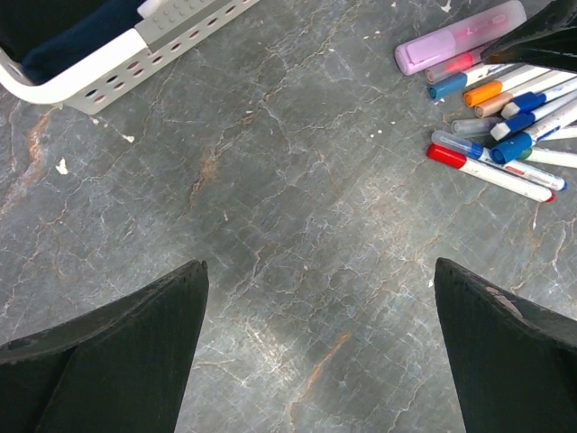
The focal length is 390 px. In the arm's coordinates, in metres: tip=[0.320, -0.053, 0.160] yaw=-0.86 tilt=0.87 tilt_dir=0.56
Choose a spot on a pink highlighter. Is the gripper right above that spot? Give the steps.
Pink highlighter: pixel (486, 26)
Where the gripper would land: (287, 237)
Error right in the image ≈ 0.160 m
Error up in the image ≈ 0.167 m
Image right, in the arm's axes = (cos(yaw), sin(yaw)) = (cos(-0.86), sin(-0.86)) = (0.652, -0.758)
Image up, in the arm's axes = (-sin(yaw), cos(yaw)) = (0.758, 0.652)
Move = error right * image right + error up * image up = 0.160 * (0.652, -0.758) + 0.167 * (0.758, 0.652) = (0.231, -0.012) m
Target = tip + move = (0.320, -0.053) + (0.231, -0.012) = (0.551, -0.065) m
Distance to move = sqrt(0.231^2 + (-0.012)^2) = 0.231 m
Lined up (within 0.02 m)? 0.231 >= 0.02, so no
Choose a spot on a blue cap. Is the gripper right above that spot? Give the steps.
Blue cap: pixel (510, 148)
Where the gripper would land: (287, 237)
Error right in the image ≈ 0.172 m
Error up in the image ≈ 0.068 m
Image right, in the arm's axes = (cos(yaw), sin(yaw)) = (cos(-0.86), sin(-0.86)) = (0.652, -0.758)
Image up, in the arm's axes = (-sin(yaw), cos(yaw)) = (0.758, 0.652)
Move = error right * image right + error up * image up = 0.172 * (0.652, -0.758) + 0.068 * (0.758, 0.652) = (0.164, -0.086) m
Target = tip + move = (0.320, -0.053) + (0.164, -0.086) = (0.484, -0.139) m
Distance to move = sqrt(0.164^2 + (-0.086)^2) = 0.185 m
Lined up (within 0.02 m)? 0.185 >= 0.02, so no
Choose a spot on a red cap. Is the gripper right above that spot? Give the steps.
Red cap: pixel (452, 158)
Where the gripper would land: (287, 237)
Error right in the image ≈ 0.132 m
Error up in the image ≈ 0.062 m
Image right, in the arm's axes = (cos(yaw), sin(yaw)) = (cos(-0.86), sin(-0.86)) = (0.652, -0.758)
Image up, in the arm's axes = (-sin(yaw), cos(yaw)) = (0.758, 0.652)
Move = error right * image right + error up * image up = 0.132 * (0.652, -0.758) + 0.062 * (0.758, 0.652) = (0.133, -0.060) m
Target = tip + move = (0.320, -0.053) + (0.133, -0.060) = (0.453, -0.113) m
Distance to move = sqrt(0.133^2 + (-0.060)^2) = 0.146 m
Lined up (within 0.02 m)? 0.146 >= 0.02, so no
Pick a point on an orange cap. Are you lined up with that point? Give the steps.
Orange cap: pixel (479, 95)
Where the gripper would land: (287, 237)
Error right in the image ≈ 0.155 m
Error up in the image ≈ 0.112 m
Image right, in the arm's axes = (cos(yaw), sin(yaw)) = (cos(-0.86), sin(-0.86)) = (0.652, -0.758)
Image up, in the arm's axes = (-sin(yaw), cos(yaw)) = (0.758, 0.652)
Move = error right * image right + error up * image up = 0.155 * (0.652, -0.758) + 0.112 * (0.758, 0.652) = (0.186, -0.044) m
Target = tip + move = (0.320, -0.053) + (0.186, -0.044) = (0.506, -0.097) m
Distance to move = sqrt(0.186^2 + (-0.044)^2) = 0.191 m
Lined up (within 0.02 m)? 0.191 >= 0.02, so no
